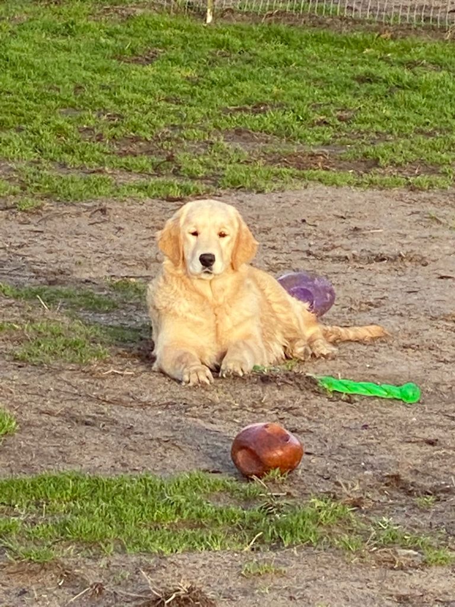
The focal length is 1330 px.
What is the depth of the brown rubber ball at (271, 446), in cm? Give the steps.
Edge pixels: (230, 450), (303, 450)
Real size ≈ 27.4 cm
Apparent size = 303 − 230 = 73 px
Distance from the camera = focal length × real size / apparent size = 1330 × 27.4 / 73 = 499.2 cm
